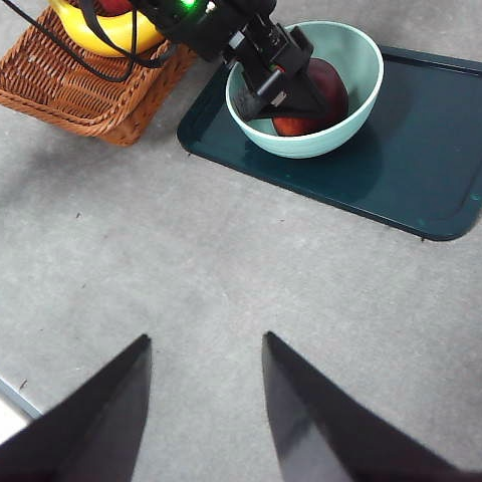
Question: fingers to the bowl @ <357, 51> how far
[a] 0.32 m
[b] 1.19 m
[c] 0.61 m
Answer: a

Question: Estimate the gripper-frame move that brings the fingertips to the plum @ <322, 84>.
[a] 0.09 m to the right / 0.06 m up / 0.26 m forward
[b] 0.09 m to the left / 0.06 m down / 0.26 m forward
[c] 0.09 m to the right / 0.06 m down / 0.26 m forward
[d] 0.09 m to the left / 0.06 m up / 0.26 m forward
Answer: a

